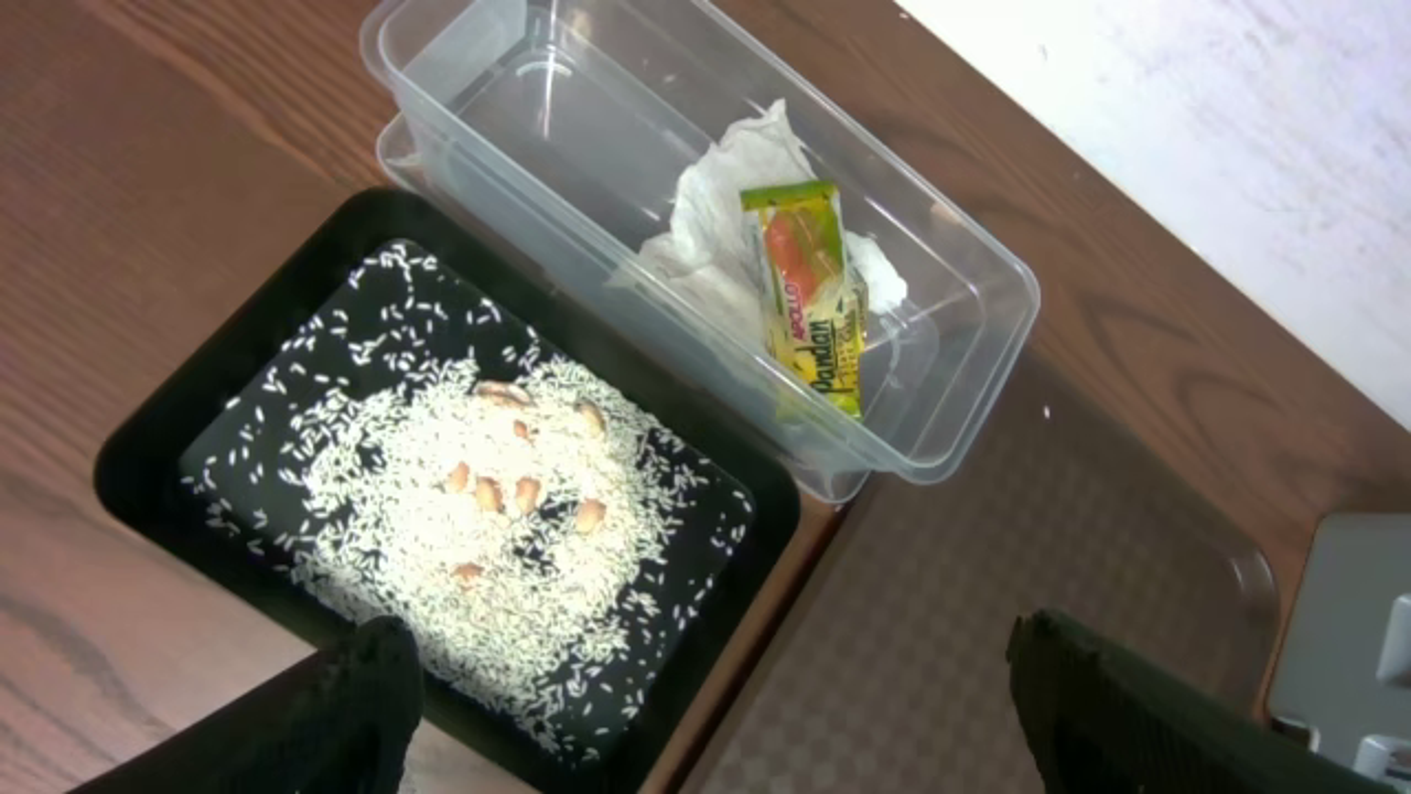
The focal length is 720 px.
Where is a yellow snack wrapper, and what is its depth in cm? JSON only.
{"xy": [816, 290], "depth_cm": 39.6}
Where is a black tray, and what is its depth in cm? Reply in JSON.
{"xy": [184, 426], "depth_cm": 32.9}
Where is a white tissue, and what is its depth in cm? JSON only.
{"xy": [697, 256], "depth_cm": 40.4}
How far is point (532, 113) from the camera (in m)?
0.416
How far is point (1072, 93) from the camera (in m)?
0.500
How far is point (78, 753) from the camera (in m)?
0.301
